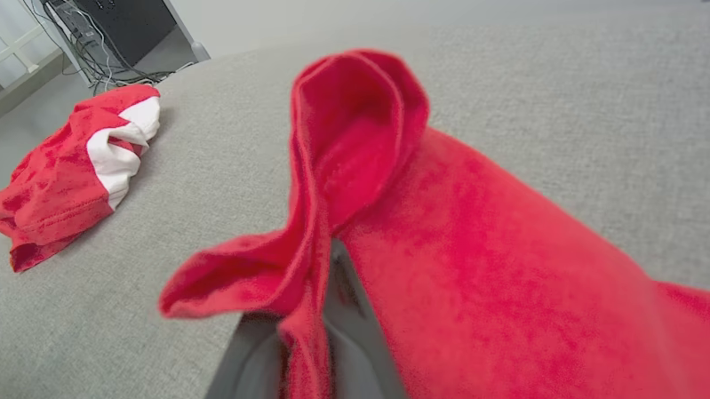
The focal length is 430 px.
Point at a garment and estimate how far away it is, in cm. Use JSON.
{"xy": [68, 187], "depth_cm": 31.6}
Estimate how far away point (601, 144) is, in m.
0.190
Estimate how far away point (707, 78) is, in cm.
19.5
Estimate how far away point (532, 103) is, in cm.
22.8
